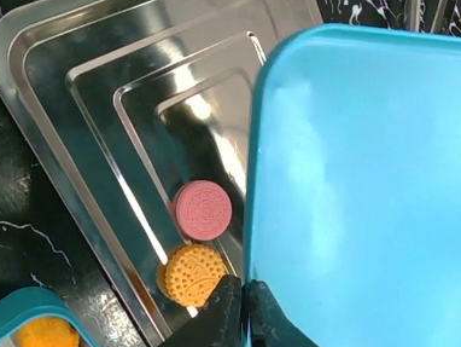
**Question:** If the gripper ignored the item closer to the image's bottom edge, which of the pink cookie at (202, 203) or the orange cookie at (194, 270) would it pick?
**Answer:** the pink cookie

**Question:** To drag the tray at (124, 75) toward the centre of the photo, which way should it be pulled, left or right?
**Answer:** right

